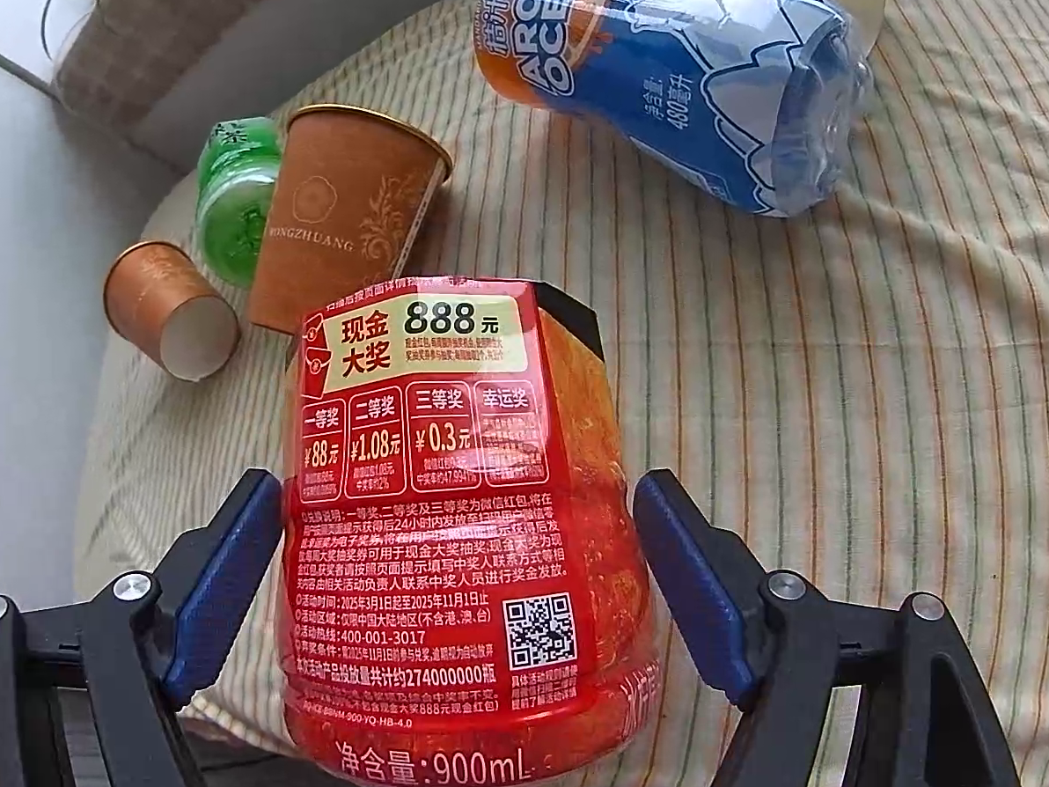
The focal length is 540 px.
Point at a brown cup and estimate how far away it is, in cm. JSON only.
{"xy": [349, 217], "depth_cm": 18.2}
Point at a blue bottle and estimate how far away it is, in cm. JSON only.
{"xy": [679, 81], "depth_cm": 11.0}
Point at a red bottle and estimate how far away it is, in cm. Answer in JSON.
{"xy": [459, 503], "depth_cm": 8.8}
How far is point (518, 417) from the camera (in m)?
0.095
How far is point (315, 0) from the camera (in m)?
0.399
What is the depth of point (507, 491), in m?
0.089
